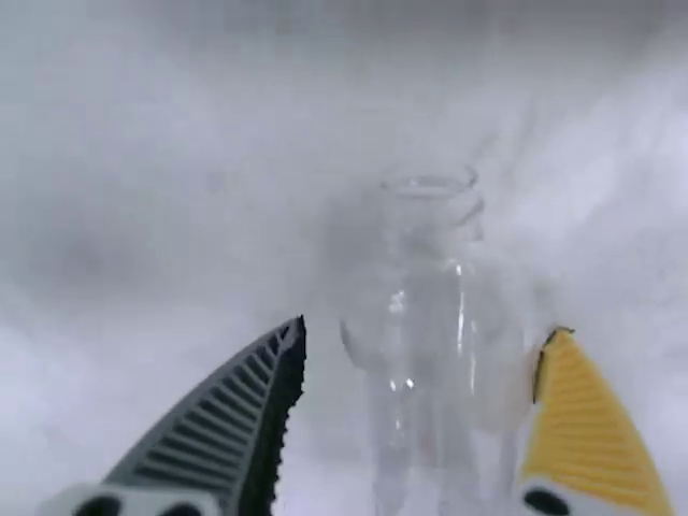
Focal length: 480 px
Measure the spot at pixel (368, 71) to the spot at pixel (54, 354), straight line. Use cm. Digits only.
11.8
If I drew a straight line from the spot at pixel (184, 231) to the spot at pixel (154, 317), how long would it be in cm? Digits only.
2.9
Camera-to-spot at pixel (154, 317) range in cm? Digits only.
13.4
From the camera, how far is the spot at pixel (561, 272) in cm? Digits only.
12.3
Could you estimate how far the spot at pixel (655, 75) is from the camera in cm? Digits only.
10.0
